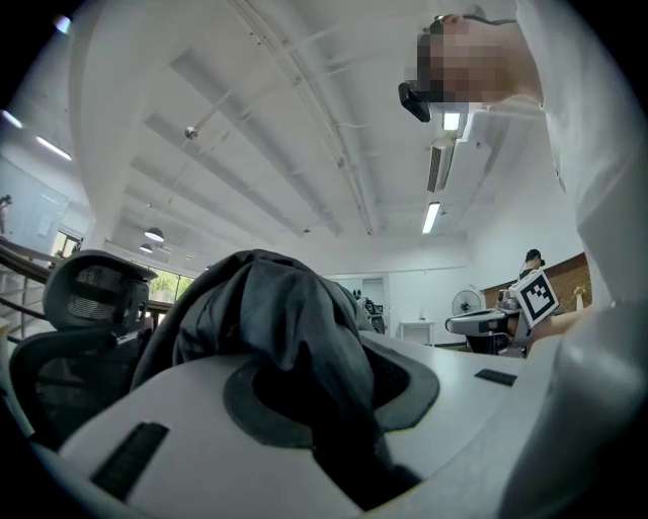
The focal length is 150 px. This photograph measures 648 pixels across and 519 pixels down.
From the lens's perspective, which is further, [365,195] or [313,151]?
[365,195]

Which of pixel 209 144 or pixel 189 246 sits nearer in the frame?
pixel 209 144

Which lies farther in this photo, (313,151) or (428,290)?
(428,290)

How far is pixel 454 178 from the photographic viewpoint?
7.367 ft

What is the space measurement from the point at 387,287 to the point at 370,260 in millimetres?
990

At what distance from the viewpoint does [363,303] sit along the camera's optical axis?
267.9 centimetres

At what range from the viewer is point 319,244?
5558 millimetres

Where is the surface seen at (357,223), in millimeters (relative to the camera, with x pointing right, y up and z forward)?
(1033, 1107, 4731)

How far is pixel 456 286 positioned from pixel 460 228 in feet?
5.646

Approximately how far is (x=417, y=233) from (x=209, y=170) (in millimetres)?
5710

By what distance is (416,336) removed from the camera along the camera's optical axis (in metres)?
3.547

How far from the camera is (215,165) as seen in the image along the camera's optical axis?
8.393 feet

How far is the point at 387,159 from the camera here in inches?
91.26

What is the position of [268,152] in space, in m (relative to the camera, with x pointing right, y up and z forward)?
(-1.006, 1.889, 2.325)

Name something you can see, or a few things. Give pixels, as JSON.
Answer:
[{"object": "dark cloth", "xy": [272, 314]}]

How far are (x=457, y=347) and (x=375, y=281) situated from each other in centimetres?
324.6

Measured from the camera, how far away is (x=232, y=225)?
4706mm

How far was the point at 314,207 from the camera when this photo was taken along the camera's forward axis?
3874 mm
